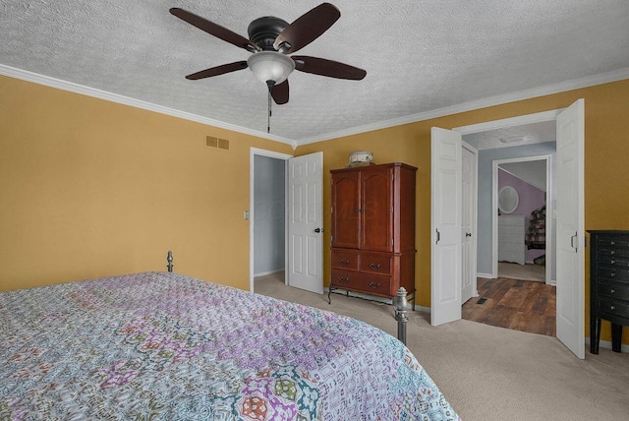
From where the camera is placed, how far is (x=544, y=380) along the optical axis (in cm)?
220

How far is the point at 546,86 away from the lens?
9.61 ft

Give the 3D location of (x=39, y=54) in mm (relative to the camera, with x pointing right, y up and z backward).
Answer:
(-2127, 1206, -2322)

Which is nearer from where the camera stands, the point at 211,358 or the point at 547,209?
the point at 211,358

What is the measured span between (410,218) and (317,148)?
6.34ft

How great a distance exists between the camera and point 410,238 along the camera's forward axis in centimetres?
375

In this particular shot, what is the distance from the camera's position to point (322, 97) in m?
3.18

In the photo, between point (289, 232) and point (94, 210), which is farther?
point (289, 232)

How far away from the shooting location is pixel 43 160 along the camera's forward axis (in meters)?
2.71

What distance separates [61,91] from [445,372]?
415 centimetres

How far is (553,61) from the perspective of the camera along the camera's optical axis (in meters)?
2.46

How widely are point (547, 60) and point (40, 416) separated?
11.6 feet

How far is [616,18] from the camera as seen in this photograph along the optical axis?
1899 mm

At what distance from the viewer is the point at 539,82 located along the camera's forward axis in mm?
2840

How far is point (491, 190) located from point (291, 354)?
18.5ft

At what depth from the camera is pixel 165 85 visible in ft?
9.48

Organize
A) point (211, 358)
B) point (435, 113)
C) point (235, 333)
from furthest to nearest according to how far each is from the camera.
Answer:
point (435, 113) → point (235, 333) → point (211, 358)

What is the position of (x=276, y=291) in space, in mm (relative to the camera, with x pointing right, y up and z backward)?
(-588, -1260, -4660)

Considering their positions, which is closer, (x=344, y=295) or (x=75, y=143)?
(x=75, y=143)

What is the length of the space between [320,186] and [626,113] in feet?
10.9

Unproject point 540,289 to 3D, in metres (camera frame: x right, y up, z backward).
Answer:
(3.56, -1.25, -4.73)

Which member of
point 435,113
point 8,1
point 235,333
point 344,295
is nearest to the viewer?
point 235,333

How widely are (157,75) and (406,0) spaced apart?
7.06ft
